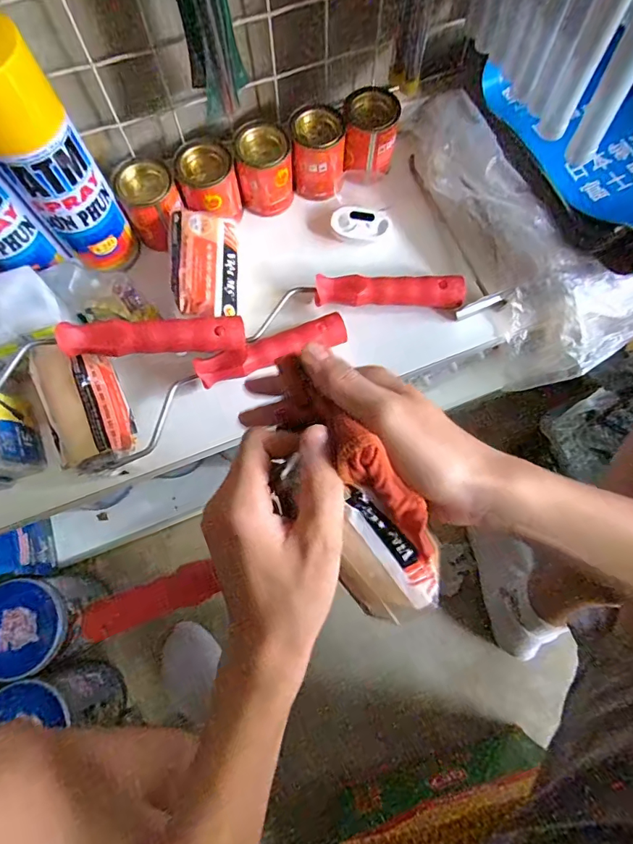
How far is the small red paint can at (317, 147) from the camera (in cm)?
45.5
